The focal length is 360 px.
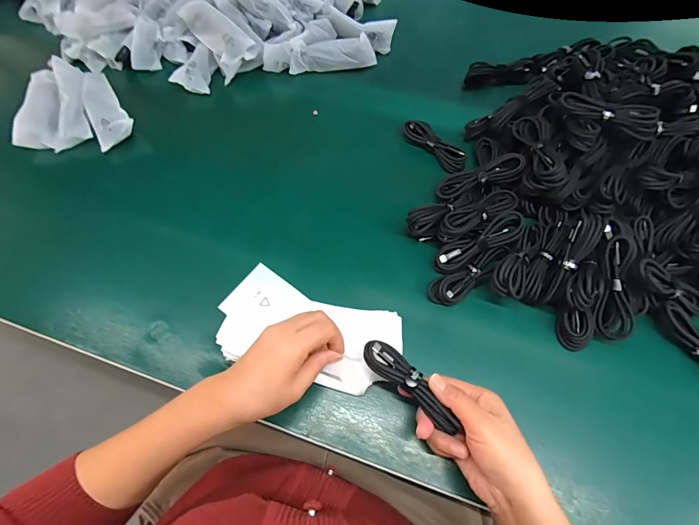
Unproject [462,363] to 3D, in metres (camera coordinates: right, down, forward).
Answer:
(0.134, 0.118, 0.419)

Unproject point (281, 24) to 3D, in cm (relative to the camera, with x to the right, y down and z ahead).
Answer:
(-11.7, -40.9, 61.2)

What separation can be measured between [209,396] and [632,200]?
521 mm

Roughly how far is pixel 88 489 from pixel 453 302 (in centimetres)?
37.1

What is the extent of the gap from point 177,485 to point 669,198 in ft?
2.196

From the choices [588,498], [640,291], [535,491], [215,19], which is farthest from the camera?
[215,19]

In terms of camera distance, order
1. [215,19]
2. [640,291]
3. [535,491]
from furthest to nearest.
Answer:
1. [215,19]
2. [640,291]
3. [535,491]

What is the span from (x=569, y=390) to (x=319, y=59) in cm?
60.1

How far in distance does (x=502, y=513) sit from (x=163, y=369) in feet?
1.175

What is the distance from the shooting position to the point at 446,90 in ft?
1.958

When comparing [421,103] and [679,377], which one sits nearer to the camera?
[679,377]

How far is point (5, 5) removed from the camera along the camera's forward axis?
685 millimetres

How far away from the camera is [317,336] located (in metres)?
0.319

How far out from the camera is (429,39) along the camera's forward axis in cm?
63.5

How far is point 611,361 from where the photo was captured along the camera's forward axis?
15.83 inches

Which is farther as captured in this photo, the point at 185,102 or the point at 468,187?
the point at 185,102

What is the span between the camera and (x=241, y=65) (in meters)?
0.585

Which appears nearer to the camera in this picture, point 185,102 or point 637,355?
point 637,355

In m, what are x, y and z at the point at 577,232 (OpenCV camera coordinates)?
(0.257, -0.034, 0.401)

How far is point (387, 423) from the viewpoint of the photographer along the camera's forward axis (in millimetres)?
368

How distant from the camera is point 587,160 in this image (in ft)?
1.447

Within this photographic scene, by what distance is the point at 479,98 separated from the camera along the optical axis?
1.922ft

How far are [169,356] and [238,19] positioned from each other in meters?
0.539
